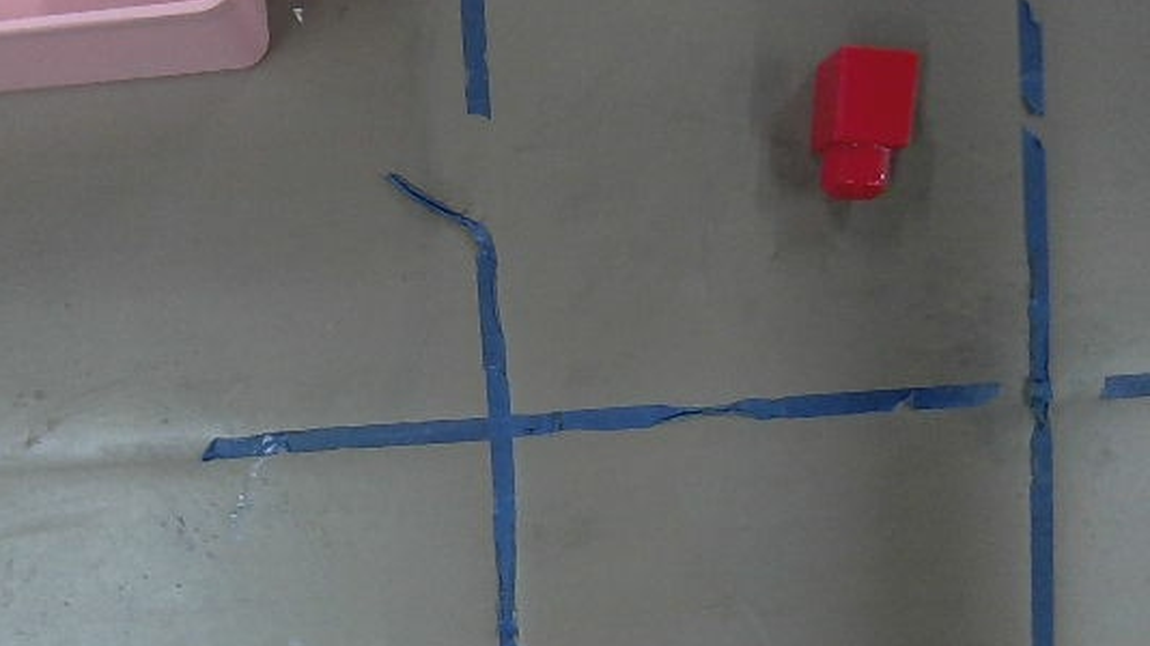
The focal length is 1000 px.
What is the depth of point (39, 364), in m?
0.440
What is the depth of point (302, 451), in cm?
44.3
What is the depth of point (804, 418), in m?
0.441
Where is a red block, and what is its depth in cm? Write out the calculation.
Position in the image: (864, 85)
Edge pixels: (856, 198), (870, 48)
Apparent span = √((870 − 856)² + (198 − 48)²) = 151 px
Real span ≈ 5.8 cm
Depth = focal length × real span / apparent span = 1000 × 5.8 / 151 = 38.4 cm
